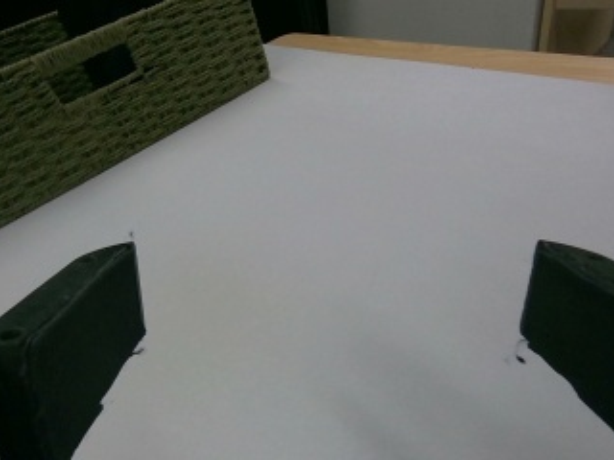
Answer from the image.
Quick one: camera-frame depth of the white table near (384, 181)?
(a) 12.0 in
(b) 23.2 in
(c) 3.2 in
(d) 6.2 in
a
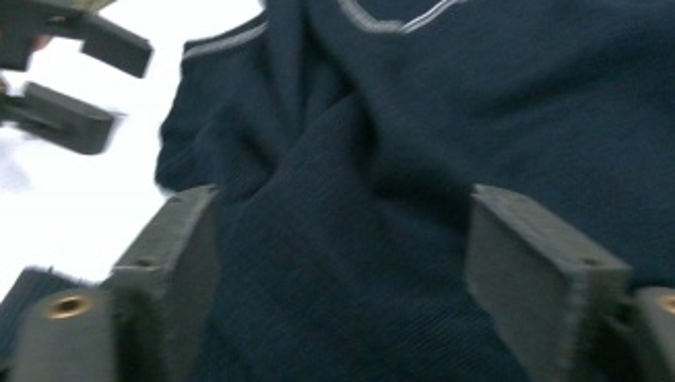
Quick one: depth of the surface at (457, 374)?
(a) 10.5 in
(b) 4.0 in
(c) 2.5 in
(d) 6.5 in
d
